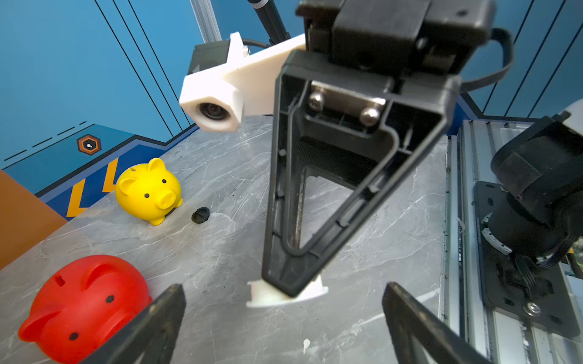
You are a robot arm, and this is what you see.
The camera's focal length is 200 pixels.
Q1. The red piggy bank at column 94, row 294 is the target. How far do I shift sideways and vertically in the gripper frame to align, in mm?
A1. Left 208 mm; down 119 mm

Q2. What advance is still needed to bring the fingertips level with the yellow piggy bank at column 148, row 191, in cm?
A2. 25.6 cm

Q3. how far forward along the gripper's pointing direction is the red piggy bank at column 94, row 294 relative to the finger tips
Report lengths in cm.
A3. 8.3 cm

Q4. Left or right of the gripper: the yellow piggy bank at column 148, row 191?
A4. Left

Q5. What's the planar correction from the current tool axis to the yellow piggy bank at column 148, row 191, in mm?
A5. Left 245 mm; down 97 mm

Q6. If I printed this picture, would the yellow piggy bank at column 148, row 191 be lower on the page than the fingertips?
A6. No

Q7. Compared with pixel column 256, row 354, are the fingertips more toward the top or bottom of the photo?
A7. Top

